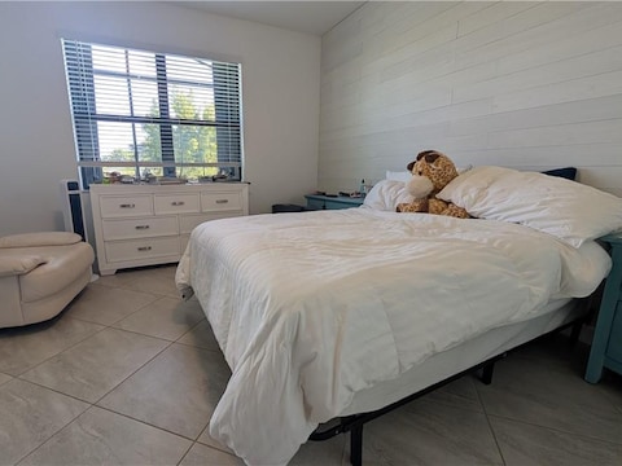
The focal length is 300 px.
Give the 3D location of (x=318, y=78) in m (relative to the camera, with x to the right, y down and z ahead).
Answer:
(0.06, -1.97, 3.81)

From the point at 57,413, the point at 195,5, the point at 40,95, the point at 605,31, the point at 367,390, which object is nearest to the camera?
the point at 367,390

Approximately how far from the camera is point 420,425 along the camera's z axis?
1.20 m

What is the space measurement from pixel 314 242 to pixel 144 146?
104 inches

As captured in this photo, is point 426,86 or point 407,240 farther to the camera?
point 426,86

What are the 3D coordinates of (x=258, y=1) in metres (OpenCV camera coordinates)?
(-0.55, -2.31, 2.92)

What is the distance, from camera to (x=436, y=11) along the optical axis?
240 cm

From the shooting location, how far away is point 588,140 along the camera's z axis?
69.4 inches

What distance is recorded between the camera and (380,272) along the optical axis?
0.91m

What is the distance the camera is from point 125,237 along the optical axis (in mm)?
2625

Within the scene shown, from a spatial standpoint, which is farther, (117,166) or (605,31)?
(117,166)

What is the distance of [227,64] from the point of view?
10.7ft

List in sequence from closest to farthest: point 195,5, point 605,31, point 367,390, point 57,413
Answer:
point 367,390, point 57,413, point 605,31, point 195,5

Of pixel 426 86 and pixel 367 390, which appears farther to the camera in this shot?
pixel 426 86

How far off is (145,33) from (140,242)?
2.08 metres

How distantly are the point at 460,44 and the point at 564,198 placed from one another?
145 cm

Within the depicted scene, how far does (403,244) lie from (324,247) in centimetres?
33

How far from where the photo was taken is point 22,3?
2265 millimetres

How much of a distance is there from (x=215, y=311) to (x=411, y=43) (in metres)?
2.68

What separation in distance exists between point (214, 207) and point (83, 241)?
1.21 metres

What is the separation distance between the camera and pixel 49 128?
250cm

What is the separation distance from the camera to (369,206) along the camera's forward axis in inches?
94.1

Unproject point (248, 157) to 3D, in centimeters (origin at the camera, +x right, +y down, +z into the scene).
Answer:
(-79, -92, 353)
